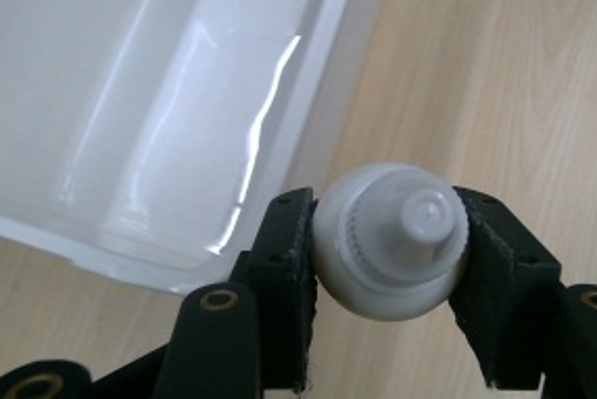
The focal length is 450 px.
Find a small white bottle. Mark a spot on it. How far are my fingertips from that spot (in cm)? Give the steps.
Where the fingertips would meet: at (381, 224), depth ≈ 11.4 cm
Small white bottle: at (391, 239), depth ≈ 7.8 cm
Forward = object depth - fingertip depth = 7.8 - 11.4 = -3.6 cm
Right of the fingertips ≈ -0.1 cm
Down from the fingertips ≈ 0.0 cm
Distance = √(forward² + right² + down²) = √((-3.6)² + (-0.1)² + 0.0²) = 3.6 cm
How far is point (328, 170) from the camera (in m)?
0.267
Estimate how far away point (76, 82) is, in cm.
28.1
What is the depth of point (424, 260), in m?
0.079
